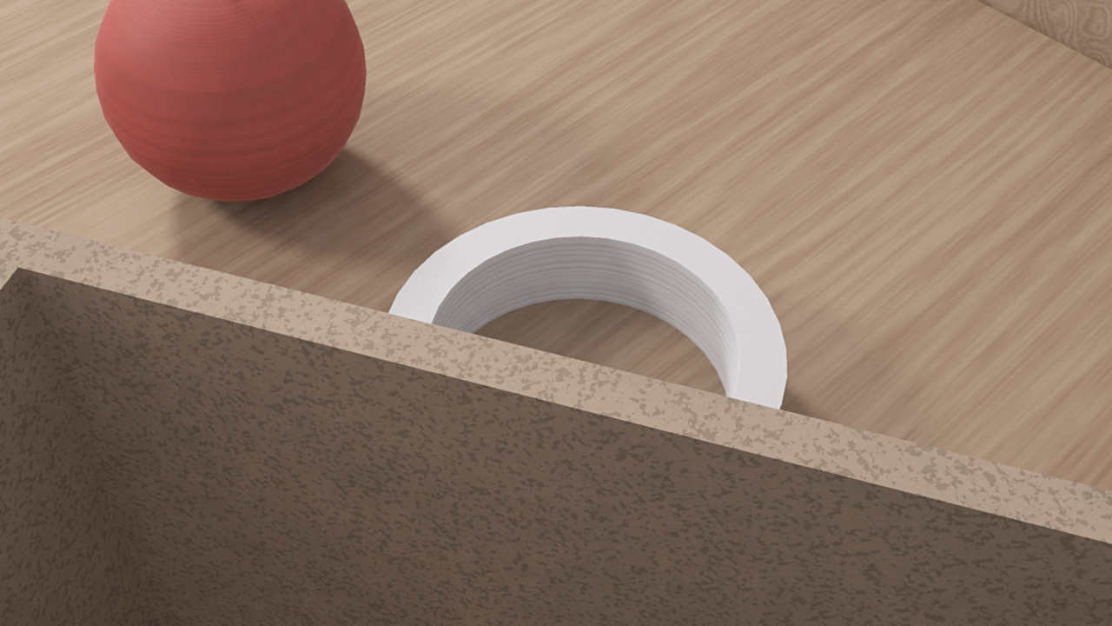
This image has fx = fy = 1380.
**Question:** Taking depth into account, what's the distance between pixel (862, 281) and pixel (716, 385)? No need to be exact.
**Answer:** 2 in

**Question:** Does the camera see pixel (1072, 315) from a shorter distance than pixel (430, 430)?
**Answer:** no

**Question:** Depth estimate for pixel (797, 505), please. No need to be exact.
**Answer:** 8 in

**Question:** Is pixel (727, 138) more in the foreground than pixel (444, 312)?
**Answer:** no

